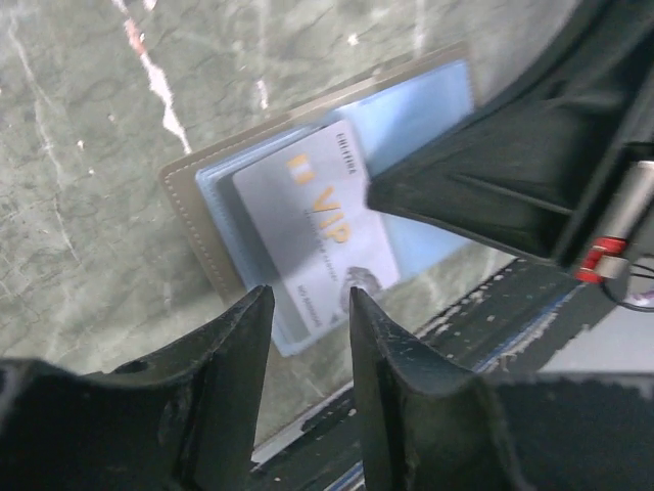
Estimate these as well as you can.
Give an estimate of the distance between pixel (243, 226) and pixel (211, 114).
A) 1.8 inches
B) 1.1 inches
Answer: A
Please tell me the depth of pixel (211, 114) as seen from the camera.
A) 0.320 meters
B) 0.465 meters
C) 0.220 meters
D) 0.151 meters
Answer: D
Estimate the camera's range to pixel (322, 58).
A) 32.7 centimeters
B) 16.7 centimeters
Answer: B
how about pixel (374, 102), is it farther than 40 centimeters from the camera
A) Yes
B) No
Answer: B
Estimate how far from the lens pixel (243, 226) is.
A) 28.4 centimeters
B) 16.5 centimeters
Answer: B
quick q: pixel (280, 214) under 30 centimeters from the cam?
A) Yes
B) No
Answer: A
